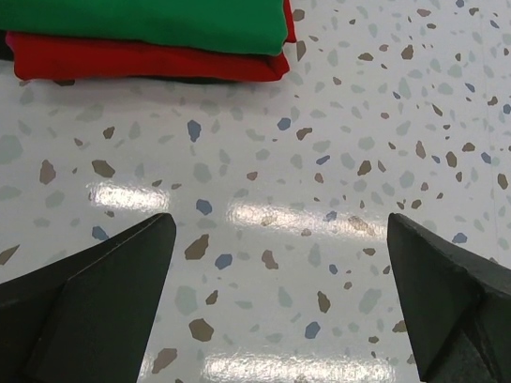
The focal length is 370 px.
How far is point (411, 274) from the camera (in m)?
0.118
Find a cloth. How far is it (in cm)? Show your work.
Pixel: (42, 56)
Opposite edges: (15, 55), (281, 76)
Size in the image = sqrt((281 - 15)^2 + (76 - 55)^2) = 267 px
True size: about 20.6 cm
Depth = focal length * true size / size in the image = 370 * 20.6 / 267 = 28.5 cm
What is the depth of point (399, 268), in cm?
13.0
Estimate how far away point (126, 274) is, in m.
0.105
